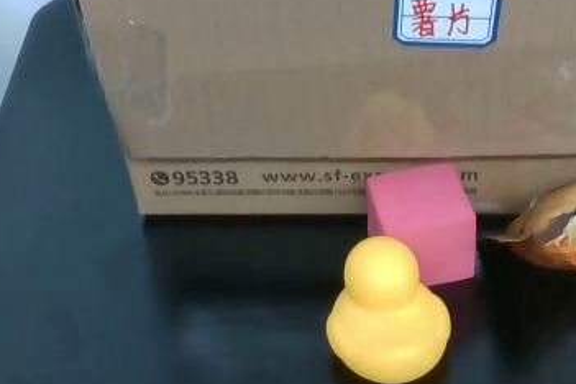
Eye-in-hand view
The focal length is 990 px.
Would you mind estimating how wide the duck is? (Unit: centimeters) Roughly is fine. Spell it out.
Four centimetres.

